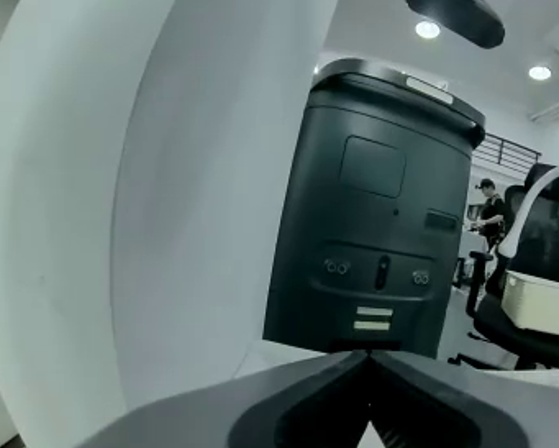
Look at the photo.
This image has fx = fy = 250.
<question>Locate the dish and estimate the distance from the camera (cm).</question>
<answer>no dish visible</answer>
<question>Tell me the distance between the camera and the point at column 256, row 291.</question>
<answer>about 27.7cm</answer>
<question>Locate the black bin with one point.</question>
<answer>column 374, row 225</answer>
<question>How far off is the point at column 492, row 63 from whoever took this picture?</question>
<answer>about 361.5cm</answer>
